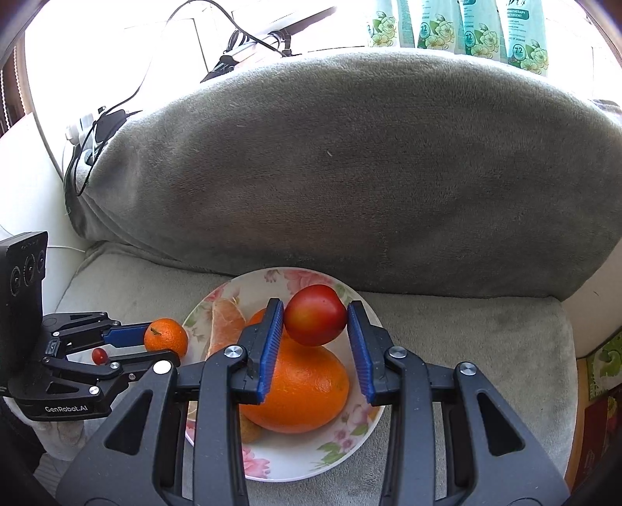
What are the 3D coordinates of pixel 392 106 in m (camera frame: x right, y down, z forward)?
(0.039, -0.068, 0.099)

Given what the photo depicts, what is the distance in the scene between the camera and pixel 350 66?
0.093 meters

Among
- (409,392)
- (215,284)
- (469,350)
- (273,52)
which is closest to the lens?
(409,392)

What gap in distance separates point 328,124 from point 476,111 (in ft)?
0.258

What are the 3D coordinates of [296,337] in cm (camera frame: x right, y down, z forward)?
(-0.8, 4.7, 11.8)

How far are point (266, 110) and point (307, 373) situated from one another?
0.480 feet

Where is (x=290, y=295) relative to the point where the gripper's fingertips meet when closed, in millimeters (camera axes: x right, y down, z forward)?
(-20, 7, 81)

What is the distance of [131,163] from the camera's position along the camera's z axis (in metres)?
0.158

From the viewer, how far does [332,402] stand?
0.115 m

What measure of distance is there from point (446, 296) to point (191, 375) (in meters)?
0.212

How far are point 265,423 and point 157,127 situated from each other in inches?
8.57

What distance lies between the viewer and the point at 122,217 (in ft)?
0.729

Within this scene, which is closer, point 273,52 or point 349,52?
point 349,52

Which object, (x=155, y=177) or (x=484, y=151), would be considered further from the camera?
(x=155, y=177)

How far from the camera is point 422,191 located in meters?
0.127

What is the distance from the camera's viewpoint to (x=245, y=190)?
0.532ft

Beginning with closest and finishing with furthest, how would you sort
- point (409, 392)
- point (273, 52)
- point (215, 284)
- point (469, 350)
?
point (409, 392) → point (469, 350) → point (273, 52) → point (215, 284)

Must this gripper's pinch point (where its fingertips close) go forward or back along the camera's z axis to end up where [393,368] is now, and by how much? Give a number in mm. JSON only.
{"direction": "back", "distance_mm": 58}

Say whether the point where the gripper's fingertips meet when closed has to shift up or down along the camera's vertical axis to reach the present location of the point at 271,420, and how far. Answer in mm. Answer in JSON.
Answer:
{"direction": "down", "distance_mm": 65}

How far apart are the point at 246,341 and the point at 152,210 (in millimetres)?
175

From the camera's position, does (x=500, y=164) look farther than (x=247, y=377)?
Yes

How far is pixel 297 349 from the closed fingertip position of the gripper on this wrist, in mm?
27

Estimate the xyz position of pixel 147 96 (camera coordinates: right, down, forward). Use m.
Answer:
(-0.522, -0.470, 0.508)

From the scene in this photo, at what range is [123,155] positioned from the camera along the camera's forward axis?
0.155 metres

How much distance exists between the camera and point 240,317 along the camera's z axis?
0.194m

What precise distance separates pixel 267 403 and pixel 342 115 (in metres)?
0.159

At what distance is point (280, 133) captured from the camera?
0.407 ft
